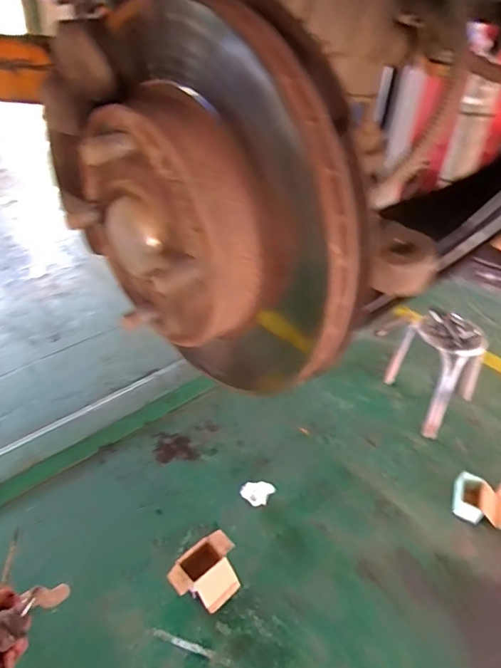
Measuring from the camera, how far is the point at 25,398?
2031 millimetres

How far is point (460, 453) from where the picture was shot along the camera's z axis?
1.937m

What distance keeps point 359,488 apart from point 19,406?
144.7cm

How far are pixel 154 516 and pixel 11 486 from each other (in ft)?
1.733

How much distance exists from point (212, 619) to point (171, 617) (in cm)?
12.2

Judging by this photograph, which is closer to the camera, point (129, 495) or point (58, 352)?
point (129, 495)

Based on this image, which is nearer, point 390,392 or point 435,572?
point 435,572

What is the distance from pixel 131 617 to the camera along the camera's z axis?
55.40 inches

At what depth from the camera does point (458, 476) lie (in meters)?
1.800

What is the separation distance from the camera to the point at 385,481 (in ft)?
5.835

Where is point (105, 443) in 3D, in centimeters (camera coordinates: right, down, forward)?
(-57.5, 43.4, 186.2)

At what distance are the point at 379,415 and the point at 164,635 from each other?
119.0cm

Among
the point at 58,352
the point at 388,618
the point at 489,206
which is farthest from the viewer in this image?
the point at 58,352

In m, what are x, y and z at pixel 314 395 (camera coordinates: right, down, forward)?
(0.276, 0.267, 2.031)

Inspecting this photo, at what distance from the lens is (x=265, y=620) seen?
4.682 feet

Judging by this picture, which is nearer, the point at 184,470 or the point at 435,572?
the point at 435,572

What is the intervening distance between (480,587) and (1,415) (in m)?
1.912

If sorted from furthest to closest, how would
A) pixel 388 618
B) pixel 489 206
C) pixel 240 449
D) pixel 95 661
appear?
1. pixel 240 449
2. pixel 388 618
3. pixel 95 661
4. pixel 489 206

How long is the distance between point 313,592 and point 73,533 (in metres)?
0.823

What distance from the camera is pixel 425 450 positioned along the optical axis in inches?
77.12

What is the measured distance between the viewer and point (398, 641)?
4.771 feet

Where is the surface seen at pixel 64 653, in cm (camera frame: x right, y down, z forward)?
(-52.8, 90.5, 132.9)

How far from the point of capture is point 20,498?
1.653 metres
